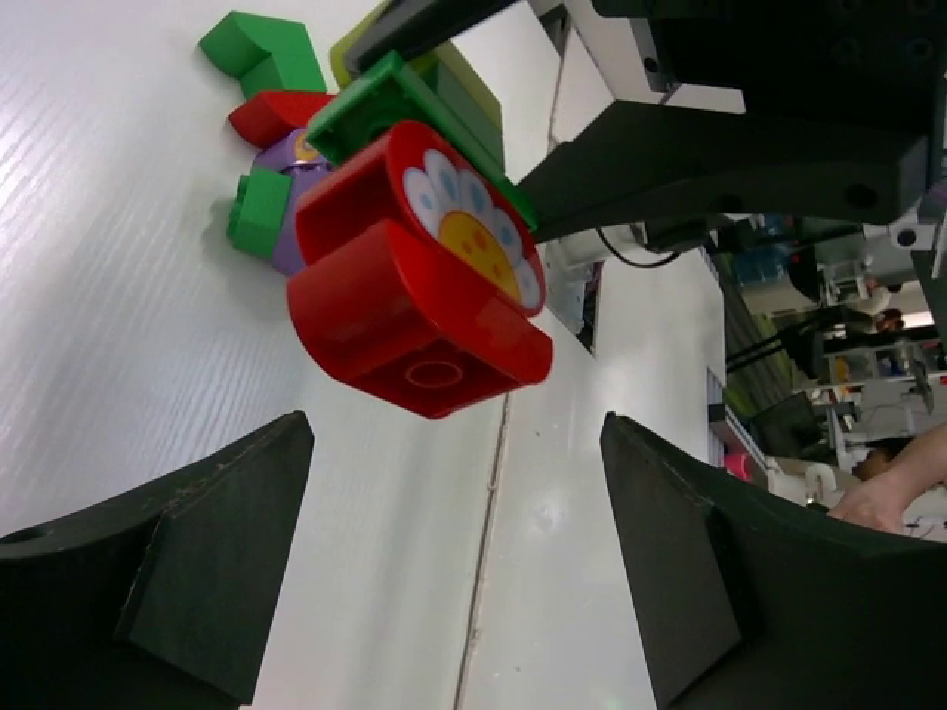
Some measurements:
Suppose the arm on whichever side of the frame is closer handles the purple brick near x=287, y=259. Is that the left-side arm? yes
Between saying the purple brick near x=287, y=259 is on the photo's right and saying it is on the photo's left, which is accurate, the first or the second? the second
